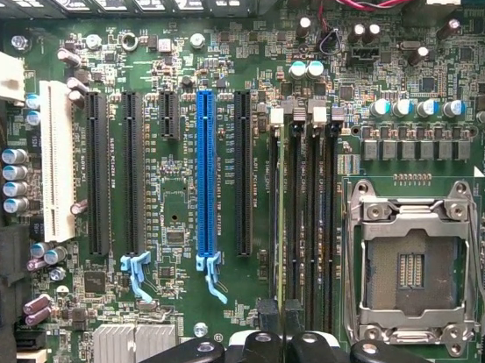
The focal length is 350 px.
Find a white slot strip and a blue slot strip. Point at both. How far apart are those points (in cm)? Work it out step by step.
White slot strip: at (57, 162), depth ~ 18.7 cm
Blue slot strip: at (206, 175), depth ~ 19.3 cm
Gap across the image ~ 8.1 cm
Depth gap = 19.3 - 18.7 = 0.6 cm
Total distance = sqrt(gap across the image**2 + depth gap**2) = sqrt(8.1**2 + 0.6**2) = 8.1 cm
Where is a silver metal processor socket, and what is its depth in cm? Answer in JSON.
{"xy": [411, 267], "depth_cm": 19.9}
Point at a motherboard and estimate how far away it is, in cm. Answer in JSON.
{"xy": [175, 182], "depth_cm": 20.0}
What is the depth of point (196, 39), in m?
0.19
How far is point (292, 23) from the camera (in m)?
0.20
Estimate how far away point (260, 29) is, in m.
0.20
